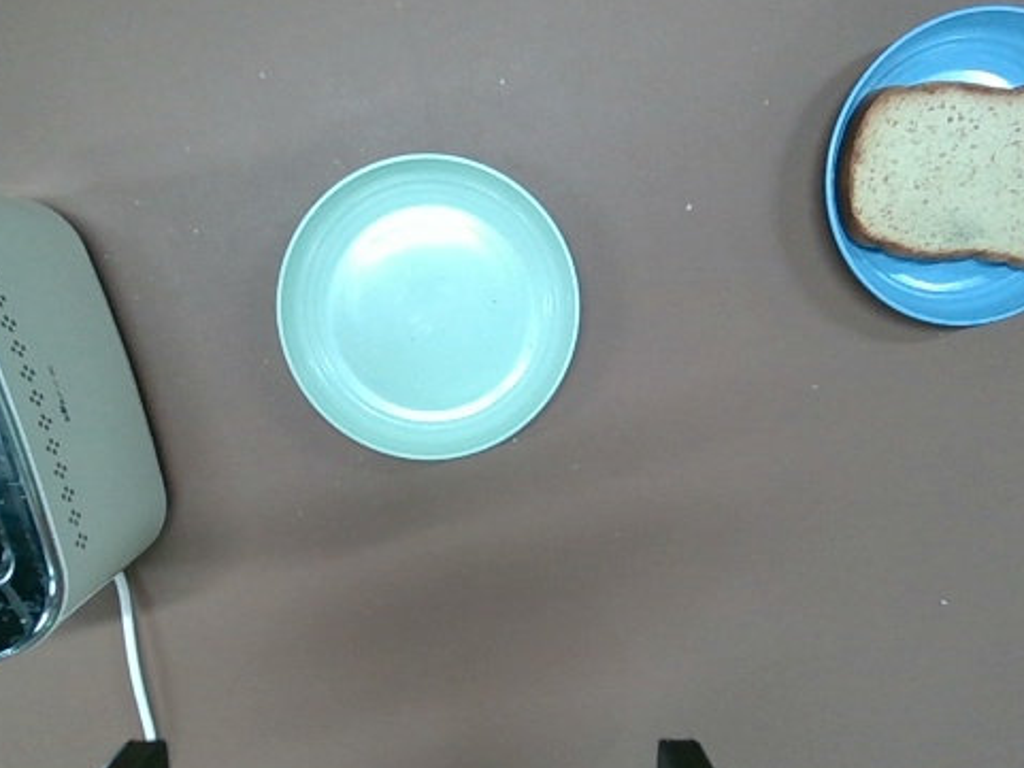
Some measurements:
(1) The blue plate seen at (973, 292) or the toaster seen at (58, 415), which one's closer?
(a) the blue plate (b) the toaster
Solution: b
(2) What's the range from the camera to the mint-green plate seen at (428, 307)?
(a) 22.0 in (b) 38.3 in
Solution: a
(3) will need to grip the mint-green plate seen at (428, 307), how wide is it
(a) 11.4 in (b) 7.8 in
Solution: b
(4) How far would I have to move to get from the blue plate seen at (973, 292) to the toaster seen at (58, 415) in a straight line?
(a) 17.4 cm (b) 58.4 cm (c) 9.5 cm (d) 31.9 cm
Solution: b
